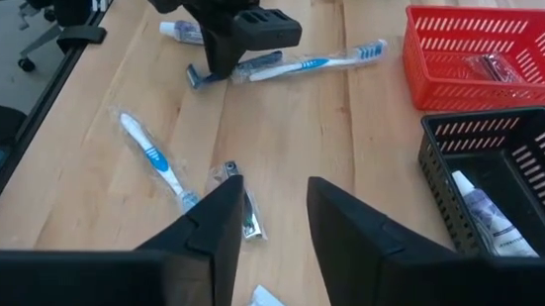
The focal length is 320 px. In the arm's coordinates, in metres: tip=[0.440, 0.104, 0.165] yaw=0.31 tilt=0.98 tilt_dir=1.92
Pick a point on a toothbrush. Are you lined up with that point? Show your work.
Toothbrush: at (369, 51)
Going straight down, the gripper lands at: (275, 285)
Gap right in the image ≈ 0.119 m
Gap up in the image ≈ 0.250 m
Image right, in the arm's axes = (cos(yaw), sin(yaw)) = (cos(0.31), sin(0.31)) = (0.952, 0.305)
Image up, in the arm's axes = (-sin(yaw), cos(yaw)) = (-0.305, 0.952)
Move = gap right · image right + gap up · image up = 0.119 · (0.952, 0.305) + 0.250 · (-0.305, 0.952) = (0.037, 0.274) m
Target = tip + move = (0.440, 0.104) + (0.037, 0.274) = (0.477, 0.378) m
Length of the move = √(0.037² + 0.274²) = 0.276 m
Lined up (within 0.02 m)? 0.276 ≥ 0.02, so no
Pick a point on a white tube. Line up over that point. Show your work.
White tube: at (505, 243)
Going straight down, the gripper lands at: (275, 285)
Gap right in the image ≈ 0.176 m
Gap up in the image ≈ 0.025 m
Image right, in the arm's axes = (cos(yaw), sin(yaw)) = (cos(0.31), sin(0.31)) = (0.952, 0.305)
Image up, in the arm's axes = (-sin(yaw), cos(yaw)) = (-0.305, 0.952)
Move = gap right · image right + gap up · image up = 0.176 · (0.952, 0.305) + 0.025 · (-0.305, 0.952) = (0.160, 0.077) m
Target = tip + move = (0.440, 0.104) + (0.160, 0.077) = (0.600, 0.181) m
Length of the move = √(0.160² + 0.077²) = 0.178 m
Lined up already (within 0.02 m)? 0.178 ≥ 0.02, so no
